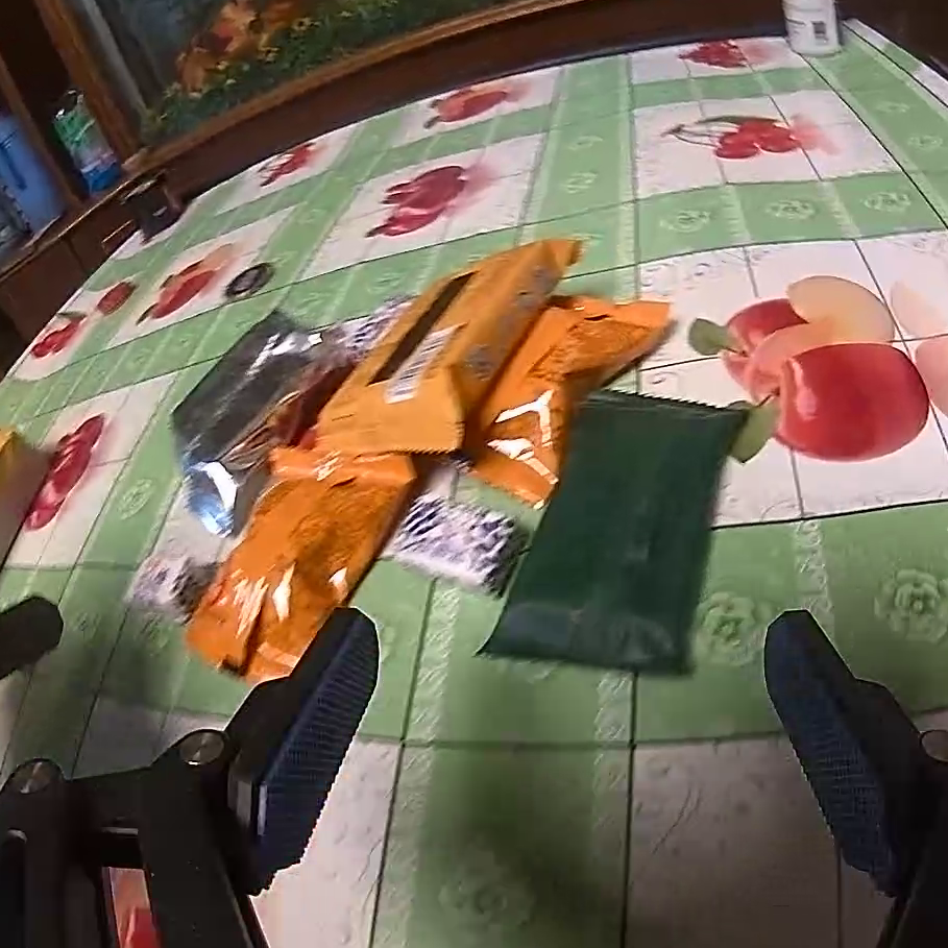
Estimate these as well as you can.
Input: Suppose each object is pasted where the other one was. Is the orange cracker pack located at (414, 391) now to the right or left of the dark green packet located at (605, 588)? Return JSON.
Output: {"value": "right"}
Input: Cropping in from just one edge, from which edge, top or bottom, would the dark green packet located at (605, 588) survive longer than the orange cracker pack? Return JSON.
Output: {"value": "top"}
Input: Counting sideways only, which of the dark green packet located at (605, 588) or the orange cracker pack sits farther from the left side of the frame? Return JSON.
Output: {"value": "the dark green packet"}
